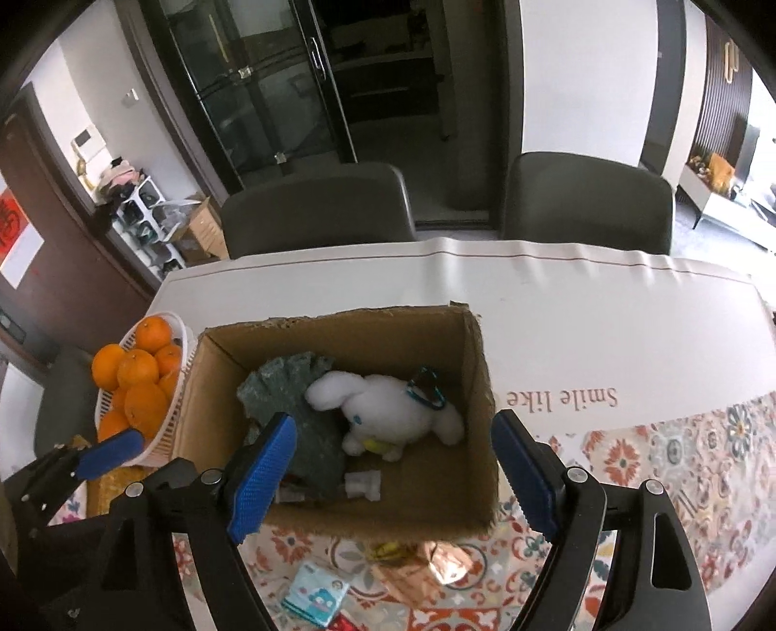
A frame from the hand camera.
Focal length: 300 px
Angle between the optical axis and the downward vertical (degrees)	36°
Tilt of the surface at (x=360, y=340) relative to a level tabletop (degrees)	86°
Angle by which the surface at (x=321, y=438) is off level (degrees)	70°
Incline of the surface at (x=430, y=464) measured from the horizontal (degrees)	0°
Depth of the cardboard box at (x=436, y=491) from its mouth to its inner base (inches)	5.4 inches
